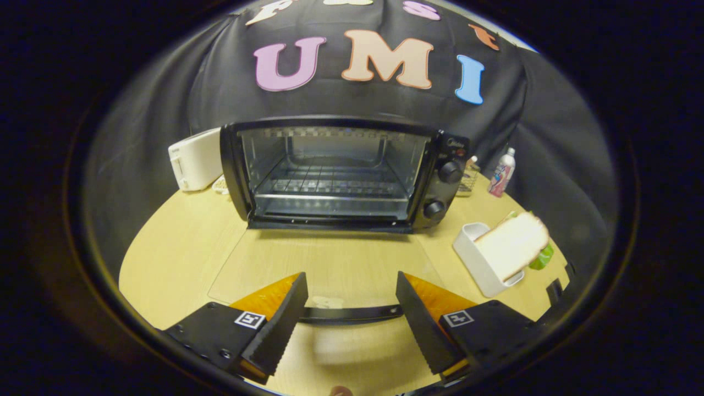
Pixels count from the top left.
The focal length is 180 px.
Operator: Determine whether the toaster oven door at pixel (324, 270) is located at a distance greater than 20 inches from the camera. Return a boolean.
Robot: false
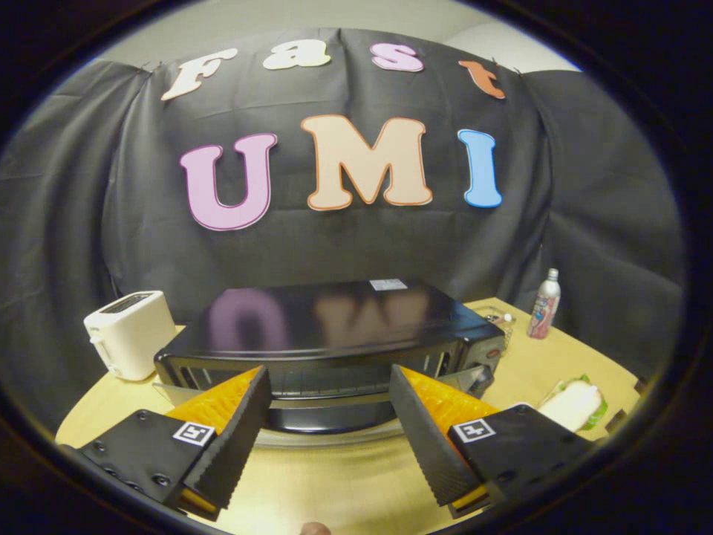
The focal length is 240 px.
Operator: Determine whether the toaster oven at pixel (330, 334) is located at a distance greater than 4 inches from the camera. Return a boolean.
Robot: true
